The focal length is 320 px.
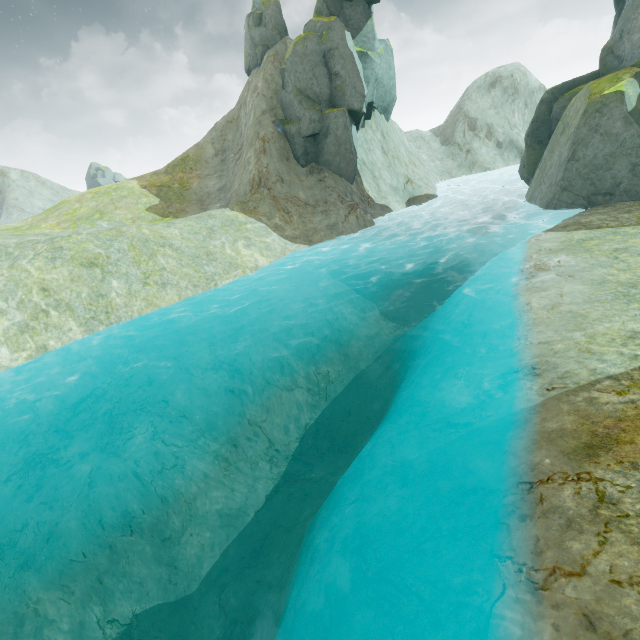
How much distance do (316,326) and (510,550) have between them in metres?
13.7

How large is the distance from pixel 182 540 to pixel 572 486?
442 inches

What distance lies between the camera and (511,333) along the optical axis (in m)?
8.01

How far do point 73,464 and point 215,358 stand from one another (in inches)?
233

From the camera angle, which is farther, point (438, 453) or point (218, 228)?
point (218, 228)

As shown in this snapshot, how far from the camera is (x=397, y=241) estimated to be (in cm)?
2538

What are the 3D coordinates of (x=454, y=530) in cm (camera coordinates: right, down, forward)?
(197, 309, 469)

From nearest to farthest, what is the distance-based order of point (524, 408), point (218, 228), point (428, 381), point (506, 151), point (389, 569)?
point (389, 569) → point (524, 408) → point (428, 381) → point (218, 228) → point (506, 151)

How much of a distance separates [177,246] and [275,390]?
9919mm

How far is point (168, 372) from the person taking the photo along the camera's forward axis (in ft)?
44.0

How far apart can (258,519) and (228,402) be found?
14.7 feet

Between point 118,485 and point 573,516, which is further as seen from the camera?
point 118,485

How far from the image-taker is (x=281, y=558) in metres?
9.52

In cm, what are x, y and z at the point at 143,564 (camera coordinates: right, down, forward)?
(-545, 755, 988)

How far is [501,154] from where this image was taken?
4475 cm

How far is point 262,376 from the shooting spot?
579 inches

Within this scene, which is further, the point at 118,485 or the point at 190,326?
the point at 190,326

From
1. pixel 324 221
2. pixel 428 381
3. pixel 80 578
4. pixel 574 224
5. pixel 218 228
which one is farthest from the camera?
pixel 324 221

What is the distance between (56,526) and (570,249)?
61.3 feet

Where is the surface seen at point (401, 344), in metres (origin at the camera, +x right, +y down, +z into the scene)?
(4.03, 1.21, 15.82)

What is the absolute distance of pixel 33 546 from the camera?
9047mm

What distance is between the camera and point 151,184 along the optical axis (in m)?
27.9

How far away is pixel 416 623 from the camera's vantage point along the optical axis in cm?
410
